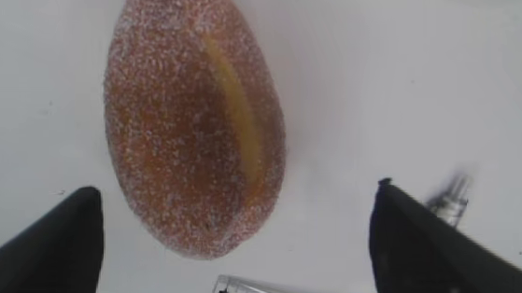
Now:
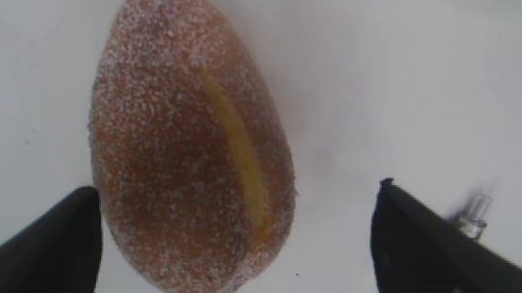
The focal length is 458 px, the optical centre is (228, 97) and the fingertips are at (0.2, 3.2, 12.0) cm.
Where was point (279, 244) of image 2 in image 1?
[271, 201]
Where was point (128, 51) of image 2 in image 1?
[141, 16]
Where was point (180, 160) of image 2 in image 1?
[184, 111]
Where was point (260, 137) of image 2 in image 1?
[254, 94]
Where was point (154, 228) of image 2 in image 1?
[158, 172]
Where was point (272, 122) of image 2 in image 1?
[266, 82]
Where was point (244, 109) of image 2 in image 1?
[241, 68]
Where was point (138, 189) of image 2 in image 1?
[146, 136]
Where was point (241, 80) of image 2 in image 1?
[240, 44]
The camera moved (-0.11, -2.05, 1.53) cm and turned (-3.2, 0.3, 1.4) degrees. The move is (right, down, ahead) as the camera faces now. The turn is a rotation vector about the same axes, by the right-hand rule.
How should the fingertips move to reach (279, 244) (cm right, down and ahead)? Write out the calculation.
Match in image 1: (271, 201)
Lens distortion: small
Without the rotation = (271, 201) rotated by (3.2, -0.3, -1.4) degrees = (270, 173)
Parallax in y = 173 - 244 = -71 px
Pixels from centre = 173 - 97 = 76 px
Depth = (focal length * move down - pixels from centre * move ahead) / parallax = (458 * (-2.05) - 76 * 1.53) / (-71) = (-938.9 - 116.28) / (-71) = -1055.18 / (-71) = 14.9 cm
Right of the camera = (x - centre x) * depth / focal length = (279 - 228) * 14.9 / 458 = 1.7 cm
Down from the camera = (y - centre y) * depth / focal length = (244 - 97) * 14.9 / 458 = 4.8 cm
From the fingertips = (right, down, depth) - fingertips = (1.7, 4.8, 14.9) - (0.2, 3.2, 12.0) = (1.5, 1.6, 2.9) cm
Would the fingertips close on that exact spot? no
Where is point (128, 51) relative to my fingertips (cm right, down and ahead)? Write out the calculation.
Match in image 1: (141, 16)
Lens distortion: small
Without the rotation = (141, 16) rotated by (3.2, -0.3, -1.4) degrees = (135, -9)
Parallax in y = -9 - 51 = -60 px
Pixels from centre = -9 - 97 = -106 px
Depth = (focal length * move down - pixels from centre * move ahead) / parallax = (458 * (-2.05) - (-106) * 1.53) / (-60) = (-938.9 - (-162.18)) / (-60) = -776.72 / (-60) = 12.9 cm
Right of the camera = (x - centre x) * depth / focal length = (128 - 228) * 12.9 / 458 = -2.8 cm
Down from the camera = (y - centre y) * depth / focal length = (51 - 97) * 12.9 / 458 = -1.3 cm
From the fingertips = (right, down, depth) - fingertips = (-2.8, -1.3, 12.9) - (0.2, 3.2, 12.0) = (-3.0, -4.5, 0.9) cm
Would the fingertips close on that exact spot? no
